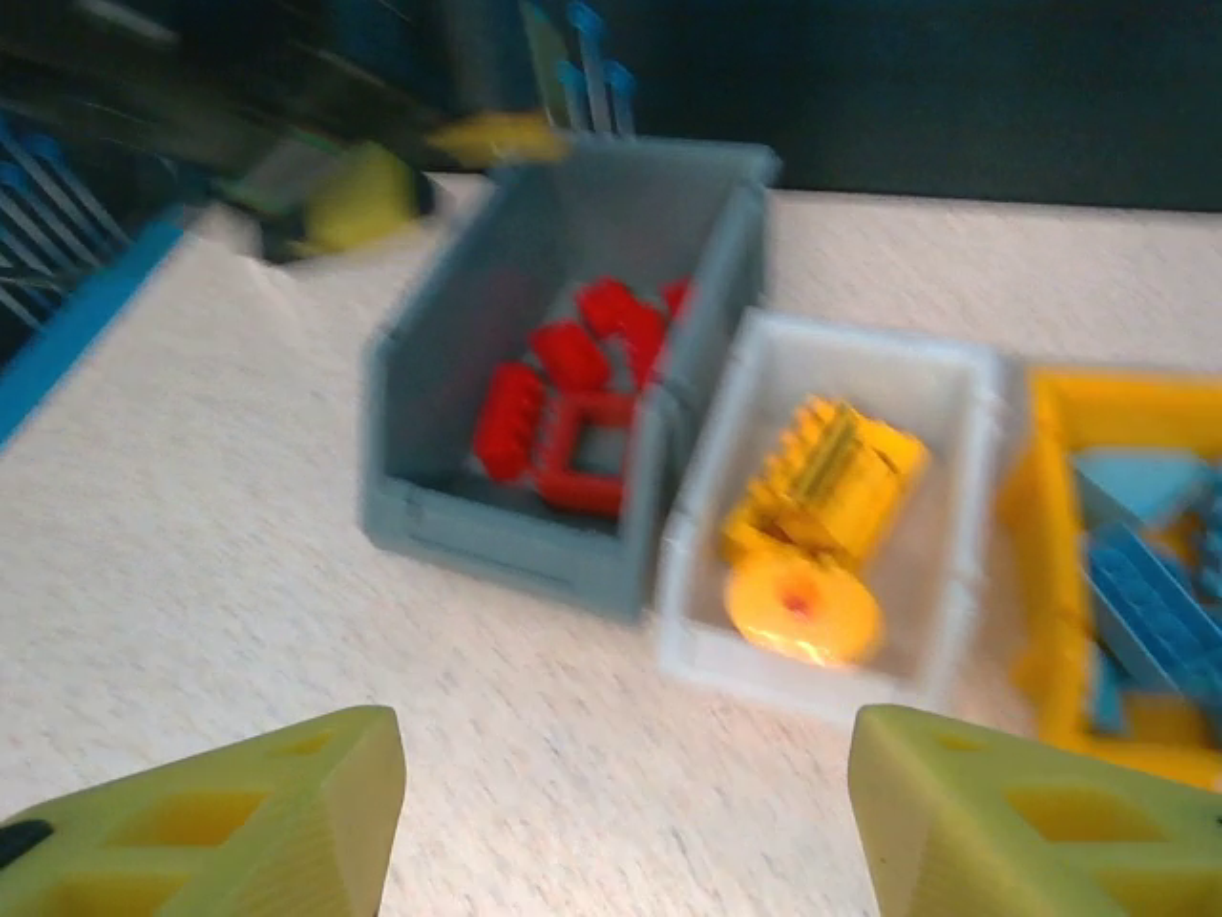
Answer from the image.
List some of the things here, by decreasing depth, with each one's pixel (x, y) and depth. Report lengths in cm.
- red toy block: [604, 304]; 48.4 cm
- red toy block: [644, 329]; 47.1 cm
- red toy block: [676, 295]; 46.8 cm
- red toy block: [568, 354]; 45.8 cm
- gray plastic bin: [646, 214]; 45.4 cm
- red toy block: [508, 419]; 42.7 cm
- red toy block: [566, 488]; 40.1 cm
- white plastic bin: [927, 579]; 37.1 cm
- blue toy block: [1135, 486]; 34.8 cm
- yellow plastic bin: [1072, 411]; 34.7 cm
- yellow toy block: [835, 484]; 34.6 cm
- orange round toy: [791, 604]; 31.6 cm
- blue toy block: [1110, 679]; 31.1 cm
- blue toy block: [1150, 621]; 30.0 cm
- yellow toy block: [369, 197]; 26.4 cm
- yellow toy block: [484, 140]; 21.5 cm

